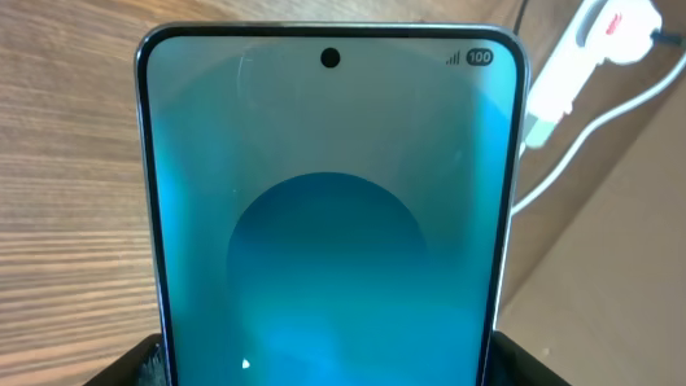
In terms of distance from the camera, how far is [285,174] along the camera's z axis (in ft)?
0.257

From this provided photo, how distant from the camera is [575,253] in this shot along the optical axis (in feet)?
2.593

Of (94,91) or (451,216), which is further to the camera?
(94,91)

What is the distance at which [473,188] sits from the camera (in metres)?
0.081

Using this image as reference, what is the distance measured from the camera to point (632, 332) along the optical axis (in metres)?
0.721

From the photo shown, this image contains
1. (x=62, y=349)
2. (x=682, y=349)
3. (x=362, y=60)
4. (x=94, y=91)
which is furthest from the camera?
(x=682, y=349)

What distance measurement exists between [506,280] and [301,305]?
0.757m

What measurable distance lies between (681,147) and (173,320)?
0.839 m

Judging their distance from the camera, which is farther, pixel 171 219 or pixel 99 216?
pixel 99 216

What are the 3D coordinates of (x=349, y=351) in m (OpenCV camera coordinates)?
(0.001, 0.034, 0.089)

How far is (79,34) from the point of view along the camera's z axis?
179 millimetres

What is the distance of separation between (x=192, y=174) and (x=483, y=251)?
0.190 feet

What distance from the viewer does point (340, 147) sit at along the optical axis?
7.8 centimetres

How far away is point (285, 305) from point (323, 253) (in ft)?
0.045

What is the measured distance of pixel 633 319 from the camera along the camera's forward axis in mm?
720

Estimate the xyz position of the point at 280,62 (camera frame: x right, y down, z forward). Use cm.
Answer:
(-1.1, -2.2, 7.3)

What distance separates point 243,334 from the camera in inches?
3.37

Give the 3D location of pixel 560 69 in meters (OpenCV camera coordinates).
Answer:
(0.207, -0.118, 0.411)

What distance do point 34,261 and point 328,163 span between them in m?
0.223

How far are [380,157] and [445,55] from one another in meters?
0.021

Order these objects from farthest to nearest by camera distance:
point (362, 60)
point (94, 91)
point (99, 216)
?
1. point (99, 216)
2. point (94, 91)
3. point (362, 60)

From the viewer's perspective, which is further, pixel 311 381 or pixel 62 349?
pixel 62 349

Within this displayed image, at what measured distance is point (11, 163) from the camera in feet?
0.620
